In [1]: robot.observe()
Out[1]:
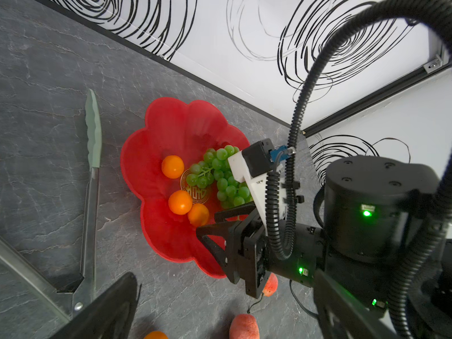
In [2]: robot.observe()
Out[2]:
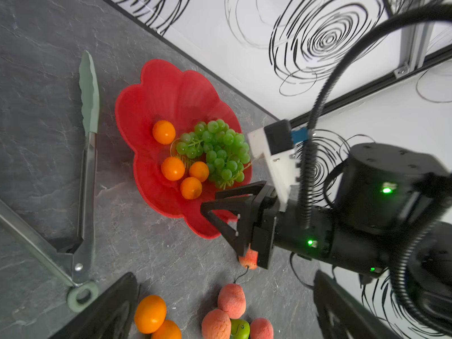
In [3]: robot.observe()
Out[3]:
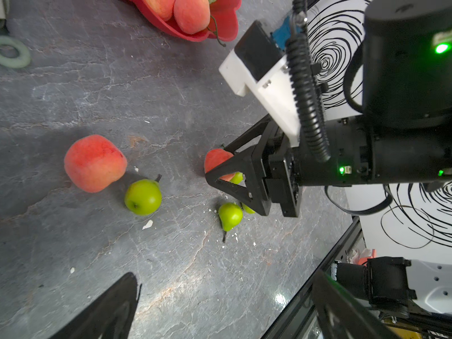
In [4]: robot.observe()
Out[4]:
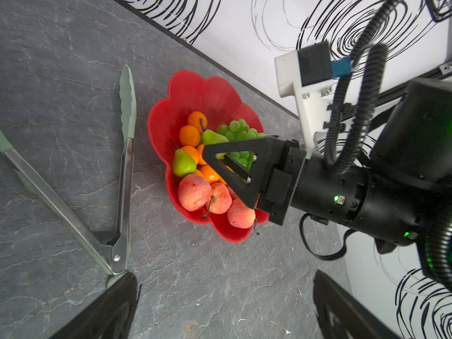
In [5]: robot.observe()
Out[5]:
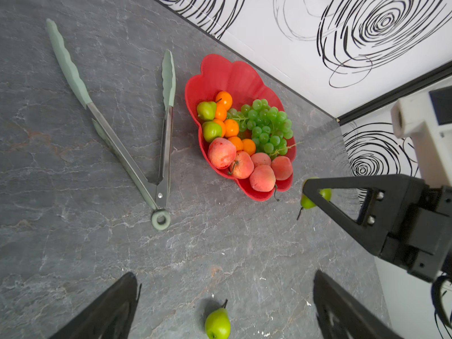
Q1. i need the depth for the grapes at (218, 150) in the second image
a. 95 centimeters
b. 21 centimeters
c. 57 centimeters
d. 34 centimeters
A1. d.

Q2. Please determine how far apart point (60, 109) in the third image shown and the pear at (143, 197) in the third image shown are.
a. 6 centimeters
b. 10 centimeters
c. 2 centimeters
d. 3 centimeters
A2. b.

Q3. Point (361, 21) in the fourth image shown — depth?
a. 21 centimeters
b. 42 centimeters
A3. b.

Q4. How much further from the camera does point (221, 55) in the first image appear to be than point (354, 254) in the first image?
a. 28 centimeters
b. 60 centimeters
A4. a.

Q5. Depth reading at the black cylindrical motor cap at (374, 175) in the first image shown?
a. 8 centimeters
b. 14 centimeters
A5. b.

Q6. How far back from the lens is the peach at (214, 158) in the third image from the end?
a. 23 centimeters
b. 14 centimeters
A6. a.

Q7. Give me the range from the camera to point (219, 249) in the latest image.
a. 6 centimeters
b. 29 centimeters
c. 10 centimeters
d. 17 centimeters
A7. b.

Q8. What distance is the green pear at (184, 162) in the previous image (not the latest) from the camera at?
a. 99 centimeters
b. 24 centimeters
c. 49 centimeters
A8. b.

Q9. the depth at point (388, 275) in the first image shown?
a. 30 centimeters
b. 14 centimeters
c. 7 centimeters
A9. b.

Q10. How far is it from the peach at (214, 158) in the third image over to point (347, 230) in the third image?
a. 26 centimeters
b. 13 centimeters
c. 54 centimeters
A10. c.

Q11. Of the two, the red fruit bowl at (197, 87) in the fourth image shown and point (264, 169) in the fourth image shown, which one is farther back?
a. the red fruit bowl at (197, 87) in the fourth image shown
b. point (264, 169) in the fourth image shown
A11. a.

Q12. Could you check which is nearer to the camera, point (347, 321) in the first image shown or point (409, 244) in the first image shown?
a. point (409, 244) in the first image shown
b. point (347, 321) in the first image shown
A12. b.

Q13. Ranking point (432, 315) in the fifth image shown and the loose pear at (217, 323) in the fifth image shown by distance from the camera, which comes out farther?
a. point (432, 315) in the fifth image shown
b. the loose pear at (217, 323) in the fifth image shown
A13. a.

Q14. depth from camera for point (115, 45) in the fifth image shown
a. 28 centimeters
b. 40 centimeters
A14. a.

